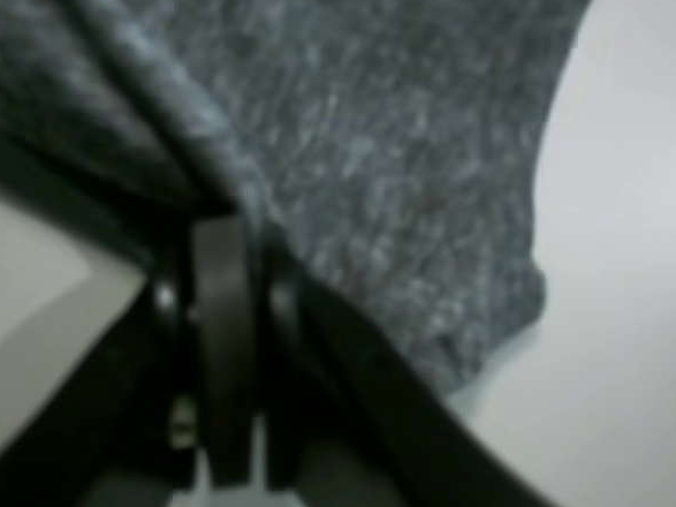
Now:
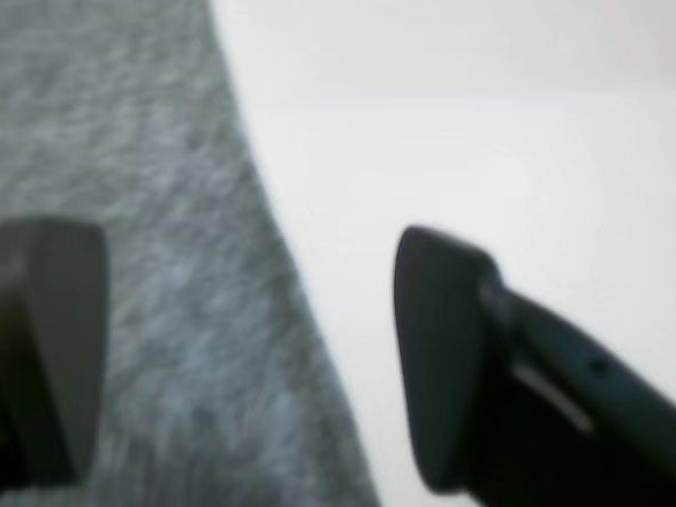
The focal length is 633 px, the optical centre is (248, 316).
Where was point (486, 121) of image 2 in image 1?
out of view
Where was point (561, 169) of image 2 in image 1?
out of view
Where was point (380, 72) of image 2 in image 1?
out of view
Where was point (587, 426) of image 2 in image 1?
on the gripper
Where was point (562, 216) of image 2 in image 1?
out of view
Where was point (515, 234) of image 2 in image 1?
out of view
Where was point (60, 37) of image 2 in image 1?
out of view
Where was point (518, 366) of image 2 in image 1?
on the gripper
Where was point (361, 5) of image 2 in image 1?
out of view
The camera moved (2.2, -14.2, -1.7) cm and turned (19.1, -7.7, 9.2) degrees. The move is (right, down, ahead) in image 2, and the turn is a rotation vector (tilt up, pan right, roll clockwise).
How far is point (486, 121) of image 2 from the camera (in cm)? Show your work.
In image 1: out of view, so can't triangulate
Depth ≈ 19.8 cm
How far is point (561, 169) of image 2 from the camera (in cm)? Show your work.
In image 1: out of view, so can't triangulate
Depth ≈ 19.7 cm
